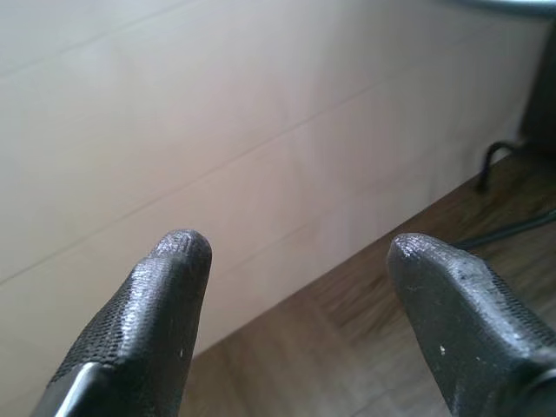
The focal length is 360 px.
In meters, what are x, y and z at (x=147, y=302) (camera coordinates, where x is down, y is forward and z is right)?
(0.017, 0.064, -0.024)

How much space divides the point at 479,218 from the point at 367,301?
0.39 meters

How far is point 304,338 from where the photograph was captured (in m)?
0.84

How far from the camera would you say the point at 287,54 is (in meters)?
0.54

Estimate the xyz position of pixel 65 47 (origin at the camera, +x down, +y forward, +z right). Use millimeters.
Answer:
(-185, 404, -244)

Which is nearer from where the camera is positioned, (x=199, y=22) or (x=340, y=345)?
(x=199, y=22)

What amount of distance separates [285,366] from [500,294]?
2.725 ft

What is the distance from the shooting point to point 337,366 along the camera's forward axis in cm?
79.6

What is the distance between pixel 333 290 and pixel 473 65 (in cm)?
61.7

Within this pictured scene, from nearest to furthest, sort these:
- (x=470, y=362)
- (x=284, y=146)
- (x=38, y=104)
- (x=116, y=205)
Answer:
(x=470, y=362)
(x=38, y=104)
(x=116, y=205)
(x=284, y=146)

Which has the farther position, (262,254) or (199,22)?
(262,254)

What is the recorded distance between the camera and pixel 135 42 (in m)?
0.43

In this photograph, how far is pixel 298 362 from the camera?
0.81m

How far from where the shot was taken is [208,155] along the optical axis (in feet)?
1.86

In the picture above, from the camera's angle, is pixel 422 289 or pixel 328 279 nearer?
pixel 422 289

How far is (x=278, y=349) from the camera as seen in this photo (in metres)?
0.84

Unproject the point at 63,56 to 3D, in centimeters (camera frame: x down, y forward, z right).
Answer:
(-17.6, 40.8, -24.8)

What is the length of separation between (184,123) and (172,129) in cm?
1.9

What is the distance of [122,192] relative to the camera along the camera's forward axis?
535mm

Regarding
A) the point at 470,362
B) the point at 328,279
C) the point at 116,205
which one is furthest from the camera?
the point at 328,279

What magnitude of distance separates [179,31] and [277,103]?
0.19 meters

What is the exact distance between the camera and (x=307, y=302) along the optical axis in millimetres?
893

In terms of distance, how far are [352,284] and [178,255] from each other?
2.831 ft
